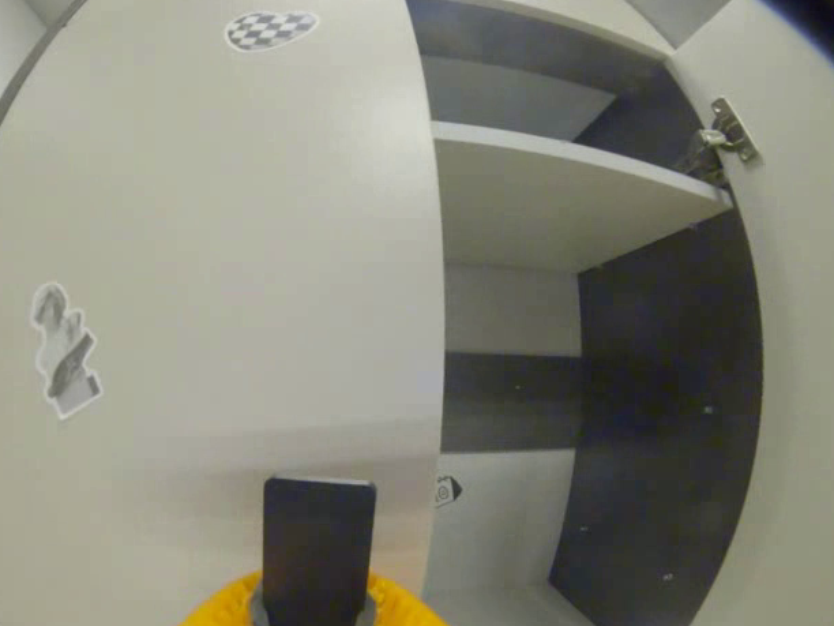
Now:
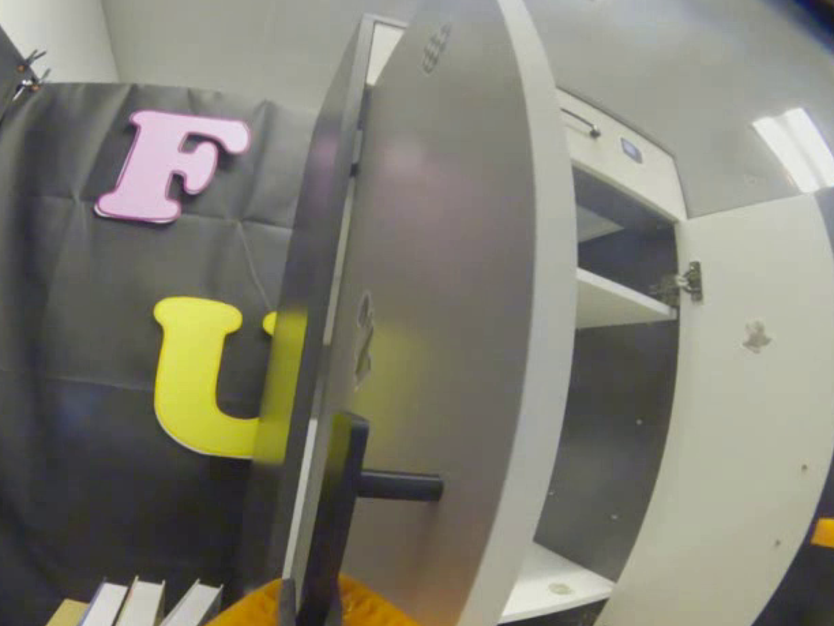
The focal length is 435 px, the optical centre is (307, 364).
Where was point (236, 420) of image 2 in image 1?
hidden
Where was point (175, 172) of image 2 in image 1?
hidden
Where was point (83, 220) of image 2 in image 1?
hidden
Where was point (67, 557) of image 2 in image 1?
hidden
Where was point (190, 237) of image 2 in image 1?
hidden
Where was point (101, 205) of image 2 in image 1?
hidden
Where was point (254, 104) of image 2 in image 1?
hidden
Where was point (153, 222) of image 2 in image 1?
hidden
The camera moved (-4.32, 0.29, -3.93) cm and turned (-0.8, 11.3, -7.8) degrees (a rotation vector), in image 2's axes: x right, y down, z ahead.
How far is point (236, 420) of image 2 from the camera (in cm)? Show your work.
Same point in image 1: hidden, so can't triangulate
Depth ≈ 71.5 cm
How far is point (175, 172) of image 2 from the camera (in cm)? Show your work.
Same point in image 1: hidden, so can't triangulate
Depth ≈ 75.8 cm
